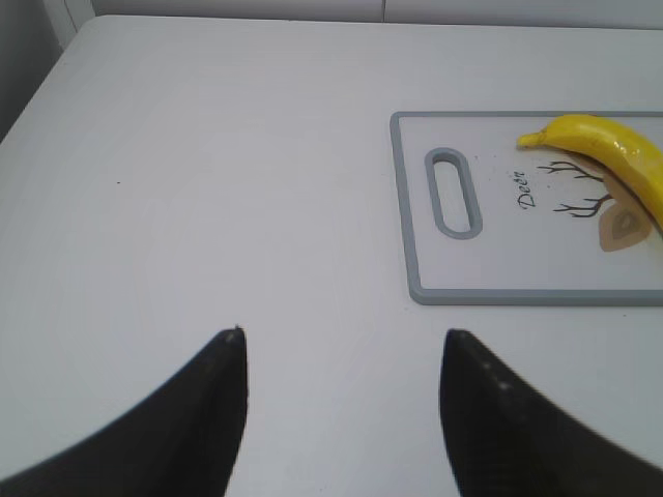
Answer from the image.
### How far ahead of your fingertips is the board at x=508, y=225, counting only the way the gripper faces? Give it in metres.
0.307 metres

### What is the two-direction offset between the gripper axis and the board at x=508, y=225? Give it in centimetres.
right 14.3 centimetres / down 7.2 centimetres

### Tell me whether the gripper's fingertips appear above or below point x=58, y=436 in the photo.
above

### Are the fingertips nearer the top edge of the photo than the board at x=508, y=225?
no

